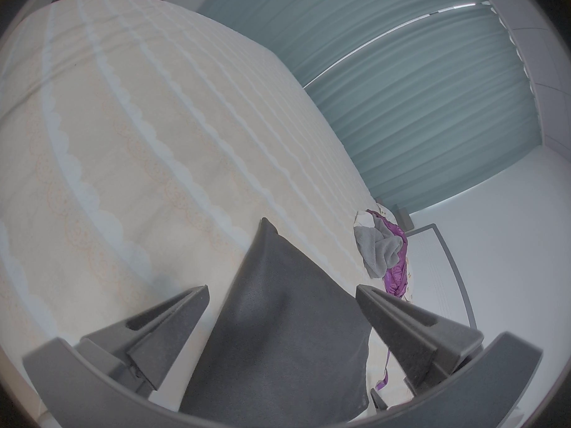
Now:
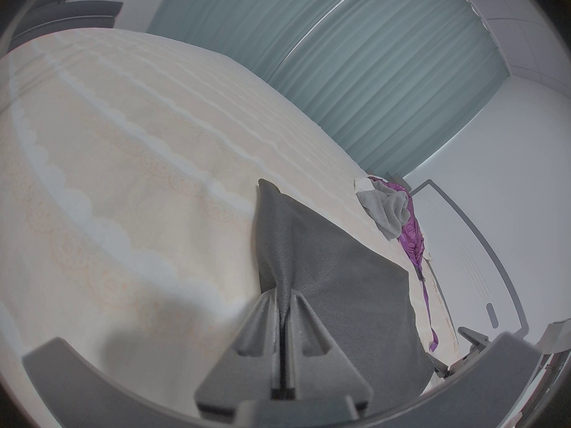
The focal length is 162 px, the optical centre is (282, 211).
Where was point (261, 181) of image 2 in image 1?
[263, 220]
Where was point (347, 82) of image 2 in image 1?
[382, 108]
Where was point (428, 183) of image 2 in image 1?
[432, 227]
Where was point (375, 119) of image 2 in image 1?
[399, 151]
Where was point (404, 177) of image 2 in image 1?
[411, 214]
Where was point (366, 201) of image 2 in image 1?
[361, 237]
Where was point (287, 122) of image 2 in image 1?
[310, 143]
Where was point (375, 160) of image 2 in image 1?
[388, 190]
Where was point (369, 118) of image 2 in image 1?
[393, 149]
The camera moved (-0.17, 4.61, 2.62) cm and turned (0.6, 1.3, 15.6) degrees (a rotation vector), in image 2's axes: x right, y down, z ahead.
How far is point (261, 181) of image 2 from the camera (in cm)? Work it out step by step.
Match in image 1: (263, 220)
Lens distortion: small
Without the rotation = (263, 220) rotated by (-0.6, -1.3, -15.6) degrees = (263, 227)
Disparity in y = 227 - 181 = 46 px
Pixels from centre = 227 - 211 = 16 px
Depth = (focal length * move down - pixels from centre * move ahead) / disparity = (162 * 4.61 - 16 * 2.62) / 46 = (746.82 - 41.92) / 46 = 704.9 / 46 = 15.3 cm
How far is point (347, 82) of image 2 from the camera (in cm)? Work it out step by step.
Match in image 1: (382, 108)
Lens distortion: too large to triangulate
Depth by eye: about 110.5 cm
